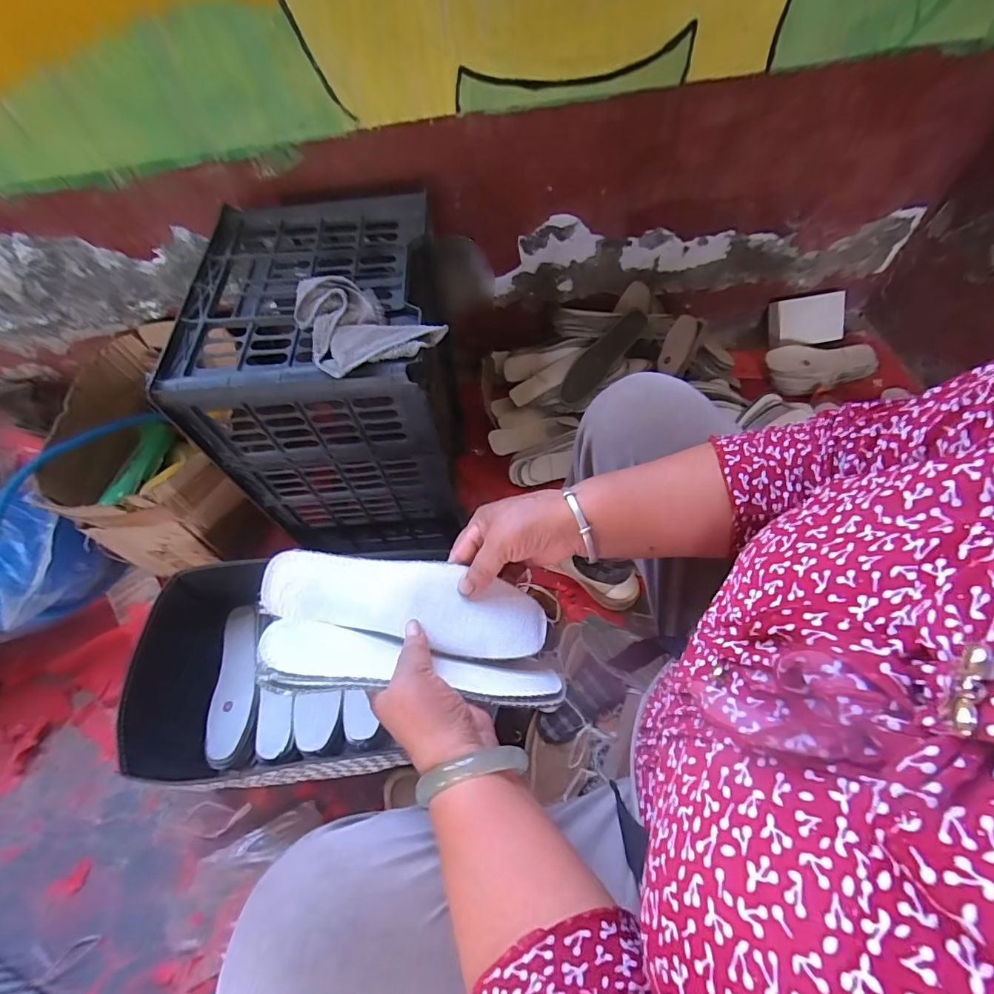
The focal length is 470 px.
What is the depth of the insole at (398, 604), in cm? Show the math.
Endpoints: (265, 569), (546, 630)
Physical size ≈ 23.5 cm
Size in pixels = √((546 − 265)² + (630 − 569)²) = 288 px
Depth = focal length × physical size / size in pixels = 470 × 23.5 / 288 = 38.4 cm
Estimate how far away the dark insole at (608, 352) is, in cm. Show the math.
Endpoints: (640, 311), (563, 402)
Physical size ≈ 24.1 cm
Size in pixels = √((640 − 563)² + (402 − 311)²) = 119 px
Depth = focal length × physical size / size in pixels = 470 × 24.1 / 119 = 95.2 cm
